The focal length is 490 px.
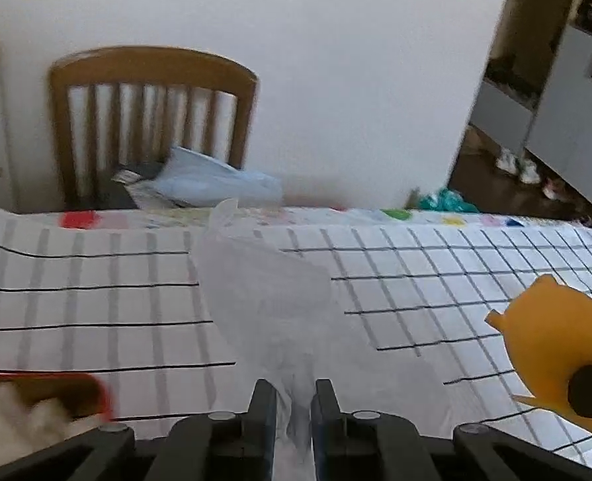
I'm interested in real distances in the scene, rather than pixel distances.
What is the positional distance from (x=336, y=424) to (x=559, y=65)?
9.388 ft

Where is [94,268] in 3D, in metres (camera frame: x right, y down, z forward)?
(-0.198, 0.026, 0.460)

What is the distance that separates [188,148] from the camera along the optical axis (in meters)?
1.114

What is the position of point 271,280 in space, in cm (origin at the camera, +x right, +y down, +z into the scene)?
(-0.8, 1.3, 16.1)

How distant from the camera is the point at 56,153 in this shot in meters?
1.068

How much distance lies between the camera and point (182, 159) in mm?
1054

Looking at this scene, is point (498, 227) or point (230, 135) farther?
point (230, 135)

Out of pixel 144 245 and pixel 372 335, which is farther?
pixel 144 245

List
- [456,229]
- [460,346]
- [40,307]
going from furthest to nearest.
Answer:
[456,229]
[460,346]
[40,307]

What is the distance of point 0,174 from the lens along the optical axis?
94.1cm

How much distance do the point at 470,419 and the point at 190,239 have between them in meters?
0.336

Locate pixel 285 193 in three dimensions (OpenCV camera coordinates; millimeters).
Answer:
(-30, -134, 1415)

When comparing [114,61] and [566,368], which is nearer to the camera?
[566,368]

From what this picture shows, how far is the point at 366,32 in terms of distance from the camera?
46.88 inches

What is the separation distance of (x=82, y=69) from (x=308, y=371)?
3.326 ft

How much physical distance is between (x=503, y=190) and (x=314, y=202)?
1.543 metres

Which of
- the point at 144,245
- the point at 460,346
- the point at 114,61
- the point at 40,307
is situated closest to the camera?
the point at 40,307

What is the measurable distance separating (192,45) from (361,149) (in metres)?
0.573

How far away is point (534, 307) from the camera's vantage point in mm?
180

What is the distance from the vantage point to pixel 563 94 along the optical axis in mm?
2363

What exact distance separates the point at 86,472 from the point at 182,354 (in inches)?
13.32

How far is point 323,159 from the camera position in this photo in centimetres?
138.5

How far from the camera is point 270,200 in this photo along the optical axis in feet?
3.574
